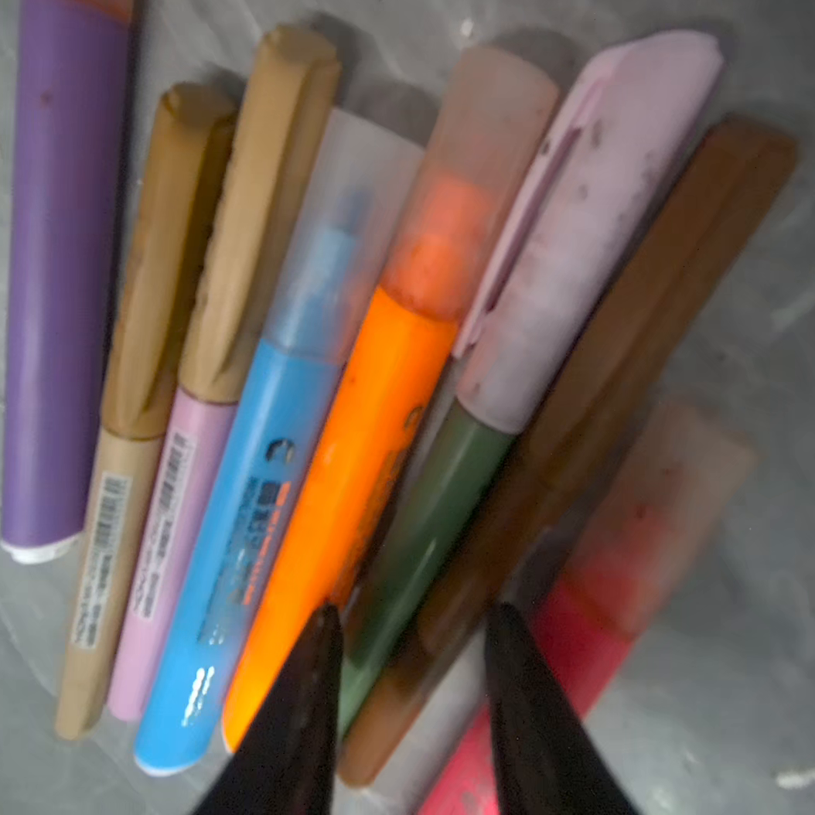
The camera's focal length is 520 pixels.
Prompt: Viewed upside down, would the fitted pink cap at (581, 233) look lower in the photo than the brown pen at (635, 368)?
A) yes
B) no
Response: A

Prompt: Suppose the left side of the image were blacked out. Would the blue pen at (244, 499) be hidden?
A) yes
B) no
Response: A

Prompt: In standard image coordinates, where y grows downward, which of the brown pen at (635, 368) or the blue pen at (244, 499) has the smaller y value?
A) the blue pen
B) the brown pen
Response: B

Prompt: If someone blew on the red pen at (581, 650) from the side facing the middle of the photo, which way would it drift in the image, left or right?
A) left
B) right
Response: B

Prompt: Someone meant to say 'the right one' of the fitted pink cap at (581, 233) and the blue pen at (244, 499), as the camera sees them, but said 'the left one' by mistake. Which did they intend, the fitted pink cap at (581, 233) or the blue pen at (244, 499)?
A) the fitted pink cap
B) the blue pen
Response: A

Prompt: Which direction should a lid resting on the green pen at (426, 530) be shifted in the image to cover the brown pen at (635, 368) instead, right or left?
A) left
B) right
Response: B

